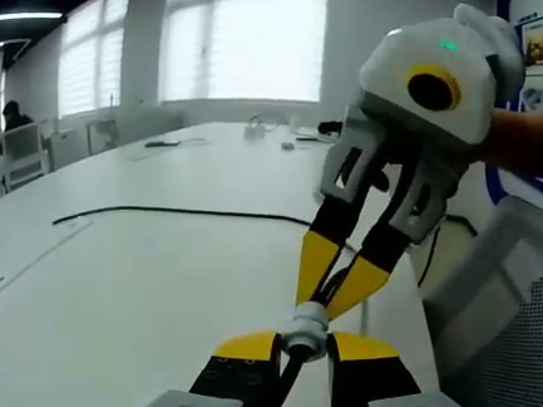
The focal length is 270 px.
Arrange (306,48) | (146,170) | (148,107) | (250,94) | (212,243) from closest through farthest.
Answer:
(212,243)
(146,170)
(306,48)
(250,94)
(148,107)

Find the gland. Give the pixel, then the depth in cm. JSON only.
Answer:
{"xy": [305, 328], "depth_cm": 11.3}

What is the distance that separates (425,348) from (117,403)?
0.29 m

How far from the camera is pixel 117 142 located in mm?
2685

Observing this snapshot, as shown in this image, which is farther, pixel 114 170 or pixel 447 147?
pixel 114 170

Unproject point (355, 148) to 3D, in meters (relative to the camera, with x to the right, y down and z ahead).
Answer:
(0.050, -0.033, 0.152)

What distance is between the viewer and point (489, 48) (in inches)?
3.23

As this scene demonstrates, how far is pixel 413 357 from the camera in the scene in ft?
0.65

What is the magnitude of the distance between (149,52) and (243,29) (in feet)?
3.95

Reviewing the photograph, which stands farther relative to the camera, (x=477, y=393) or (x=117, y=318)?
(x=117, y=318)

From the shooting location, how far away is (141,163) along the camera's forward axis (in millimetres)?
827

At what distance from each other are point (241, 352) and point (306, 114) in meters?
2.40

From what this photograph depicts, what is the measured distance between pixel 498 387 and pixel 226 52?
2819 millimetres

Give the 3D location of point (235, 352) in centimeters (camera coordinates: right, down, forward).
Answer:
(-1.5, 5.4, 8.7)

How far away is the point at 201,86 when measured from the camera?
251.9 centimetres

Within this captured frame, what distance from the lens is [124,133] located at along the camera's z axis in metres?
2.92

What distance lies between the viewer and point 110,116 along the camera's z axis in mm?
2739

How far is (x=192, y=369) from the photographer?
19.6 centimetres
